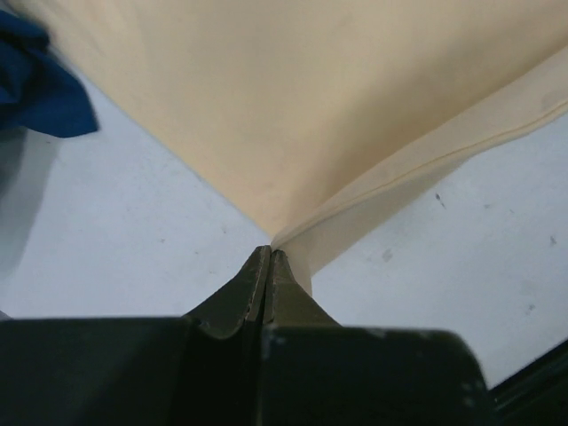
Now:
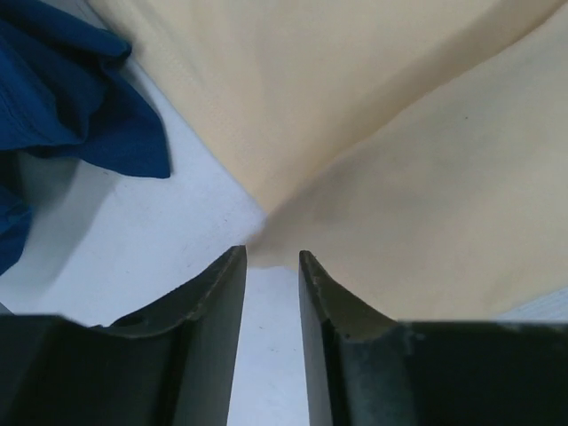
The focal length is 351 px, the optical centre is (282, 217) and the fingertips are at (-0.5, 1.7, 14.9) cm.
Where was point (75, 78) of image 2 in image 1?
[2, 50]
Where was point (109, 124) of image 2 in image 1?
[40, 92]
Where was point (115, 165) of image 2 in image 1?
[52, 129]
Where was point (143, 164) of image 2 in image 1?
[74, 124]
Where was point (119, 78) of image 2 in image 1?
[42, 55]
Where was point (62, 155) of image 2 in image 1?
[7, 125]
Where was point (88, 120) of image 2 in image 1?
[20, 85]
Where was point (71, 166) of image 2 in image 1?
[18, 143]
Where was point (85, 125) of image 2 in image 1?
[17, 88]
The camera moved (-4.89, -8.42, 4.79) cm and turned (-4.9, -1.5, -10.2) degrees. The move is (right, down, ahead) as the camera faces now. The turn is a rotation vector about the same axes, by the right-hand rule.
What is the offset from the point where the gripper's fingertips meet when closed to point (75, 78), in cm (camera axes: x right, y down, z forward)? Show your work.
In image 1: (2, 50)
Lens distortion: small
Without the rotation = (2, 50) rotated by (4.9, 1.5, 10.2) degrees = (40, -33)
Parallax in y = -33 - 78 = -111 px
Pixels from centre = -33 - 217 = -250 px
Depth = (focal length * move down - pixels from centre * move ahead) / parallax = (351 * (-8.42) - (-250) * 4.79) / (-111) = (-2955.42 - (-1197.5)) / (-111) = -1757.92 / (-111) = 15.8 cm
Right of the camera ≈ -9.4 cm
Down from the camera ≈ -6.4 cm
Offset = (right, down, depth) - fingertips = (-9.4, -6.4, 15.8) - (-0.5, 1.7, 14.9) = (-8.9, -8.1, 0.9) cm
Between the fingers? no
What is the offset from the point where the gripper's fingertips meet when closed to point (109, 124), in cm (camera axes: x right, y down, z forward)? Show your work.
In image 1: (40, 92)
Lens distortion: small
Without the rotation = (40, 92) rotated by (4.9, 1.5, 10.2) degrees = (73, 18)
Parallax in y = 18 - 124 = -106 px
Pixels from centre = 18 - 217 = -199 px
Depth = (focal length * move down - pixels from centre * move ahead) / parallax = (351 * (-8.42) - (-199) * 4.79) / (-106) = (-2955.42 - (-953.21)) / (-106) = -2002.21 / (-106) = 18.9 cm
Right of the camera = (x - centre x) * depth / focal length = (109 - 282) * 18.9 / 351 = -9.3 cm
Down from the camera = (y - centre y) * depth / focal length = (124 - 217) * 18.9 / 351 = -5.0 cm
Offset = (right, down, depth) - fingertips = (-9.3, -5.0, 18.9) - (-0.5, 1.7, 14.9) = (-8.8, -6.7, 4.0) cm
Between the fingers? no
